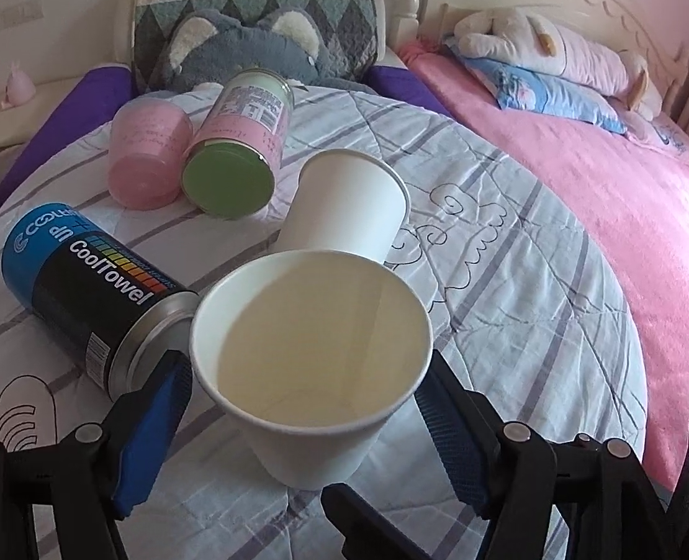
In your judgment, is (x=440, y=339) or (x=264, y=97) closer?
(x=440, y=339)

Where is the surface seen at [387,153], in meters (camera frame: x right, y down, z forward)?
(0.042, -0.118, 0.345)

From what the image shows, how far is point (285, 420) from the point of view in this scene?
152 millimetres

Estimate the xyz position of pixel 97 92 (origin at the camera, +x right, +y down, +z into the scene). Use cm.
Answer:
(-53.7, -41.2, 64.0)

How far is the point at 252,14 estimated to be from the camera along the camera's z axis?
2.543ft

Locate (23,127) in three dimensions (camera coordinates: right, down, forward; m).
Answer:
(-0.864, -0.409, 0.706)

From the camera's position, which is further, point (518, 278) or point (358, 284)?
point (518, 278)

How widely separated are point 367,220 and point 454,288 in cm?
8.4

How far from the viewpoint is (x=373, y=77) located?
871 millimetres

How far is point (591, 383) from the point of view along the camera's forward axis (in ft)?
0.69

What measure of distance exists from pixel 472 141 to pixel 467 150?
27 mm

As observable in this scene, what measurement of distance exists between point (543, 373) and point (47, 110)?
4.008 feet

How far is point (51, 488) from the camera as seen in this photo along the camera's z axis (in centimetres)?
5.0

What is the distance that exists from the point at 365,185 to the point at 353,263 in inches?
3.38

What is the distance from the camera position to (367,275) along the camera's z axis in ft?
0.44

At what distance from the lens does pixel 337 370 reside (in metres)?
0.15

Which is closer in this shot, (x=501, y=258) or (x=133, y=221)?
(x=133, y=221)

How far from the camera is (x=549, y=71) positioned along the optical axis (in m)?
0.95

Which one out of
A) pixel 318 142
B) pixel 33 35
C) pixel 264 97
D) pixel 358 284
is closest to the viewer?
pixel 358 284

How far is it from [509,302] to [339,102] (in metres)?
0.29

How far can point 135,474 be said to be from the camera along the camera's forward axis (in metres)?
0.07

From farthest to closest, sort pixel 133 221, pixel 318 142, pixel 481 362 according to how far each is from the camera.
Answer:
pixel 318 142 → pixel 133 221 → pixel 481 362

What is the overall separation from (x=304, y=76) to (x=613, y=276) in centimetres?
77.5
